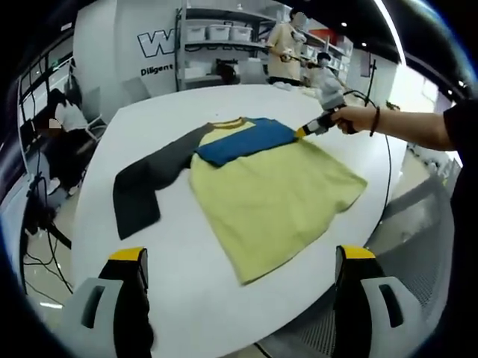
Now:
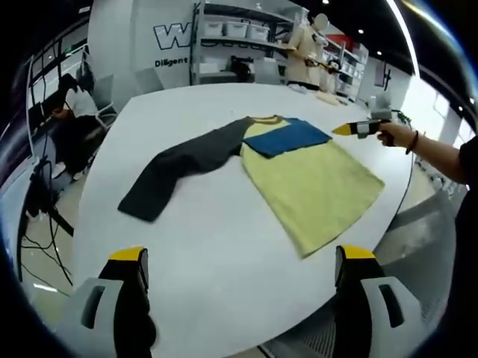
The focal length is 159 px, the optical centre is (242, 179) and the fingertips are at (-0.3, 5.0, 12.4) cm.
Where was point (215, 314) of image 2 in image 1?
[210, 317]
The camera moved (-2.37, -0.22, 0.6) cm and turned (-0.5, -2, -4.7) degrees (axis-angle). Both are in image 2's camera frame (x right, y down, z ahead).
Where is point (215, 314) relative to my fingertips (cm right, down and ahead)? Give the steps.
In image 1: (210, 317)
Lens distortion: too large to triangulate
Depth by eye ≈ 13.3 cm
Right of the camera ≈ -3.2 cm
Down from the camera ≈ 15.8 cm
From the fingertips = (right, down, depth) - fingertips = (-3.2, 15.8, 13.3) - (-0.3, 5.0, 12.4) = (-2.9, 10.8, 0.9) cm
Is that point where the fingertips would close? no
